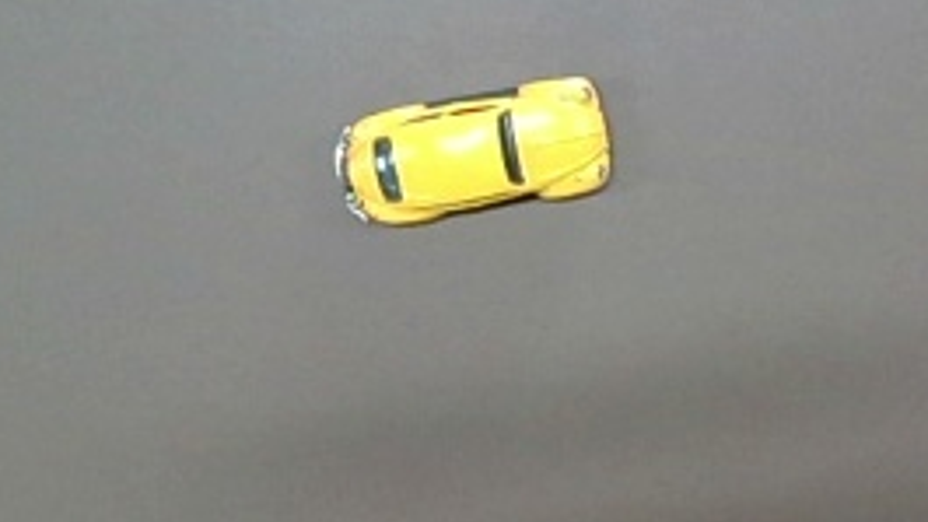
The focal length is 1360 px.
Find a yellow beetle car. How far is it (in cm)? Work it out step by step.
Position in the image: (432, 159)
Edge pixels: (337, 175), (607, 130)
Size in the image = sqrt((607 - 337)^2 + (175 - 130)^2) = 274 px
Physical size ≈ 11.1 cm
Distance = focal length * physical size / size in the image = 1360 * 11.1 / 274 = 55.1 cm
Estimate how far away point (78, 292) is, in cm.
57.3
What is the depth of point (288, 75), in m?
0.559
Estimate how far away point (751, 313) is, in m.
0.579
